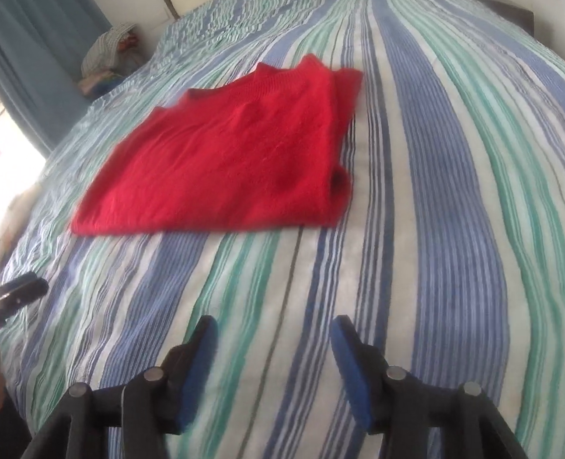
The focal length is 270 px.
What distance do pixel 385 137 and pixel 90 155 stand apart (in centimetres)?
62.2

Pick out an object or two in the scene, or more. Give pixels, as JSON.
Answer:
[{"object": "blue curtain", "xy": [24, 40]}]

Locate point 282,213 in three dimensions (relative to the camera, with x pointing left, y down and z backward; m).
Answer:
(0.000, -0.010, -0.178)

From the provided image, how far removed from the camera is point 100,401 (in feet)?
0.191

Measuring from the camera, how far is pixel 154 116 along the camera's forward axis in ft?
1.268

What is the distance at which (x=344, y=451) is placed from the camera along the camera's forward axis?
0.092 meters

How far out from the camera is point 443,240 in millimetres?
137

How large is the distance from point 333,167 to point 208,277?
0.114m

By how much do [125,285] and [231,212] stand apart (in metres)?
0.114

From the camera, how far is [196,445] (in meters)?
0.112

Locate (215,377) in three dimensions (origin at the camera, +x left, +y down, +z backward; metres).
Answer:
(0.038, 0.084, -0.136)

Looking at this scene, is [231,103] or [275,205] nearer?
[275,205]

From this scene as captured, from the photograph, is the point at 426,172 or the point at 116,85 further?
the point at 116,85

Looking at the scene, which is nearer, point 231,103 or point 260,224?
point 260,224

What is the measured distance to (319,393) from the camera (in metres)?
0.114

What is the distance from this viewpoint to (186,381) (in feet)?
0.232

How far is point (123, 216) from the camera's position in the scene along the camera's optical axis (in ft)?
0.854

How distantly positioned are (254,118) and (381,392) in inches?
10.34
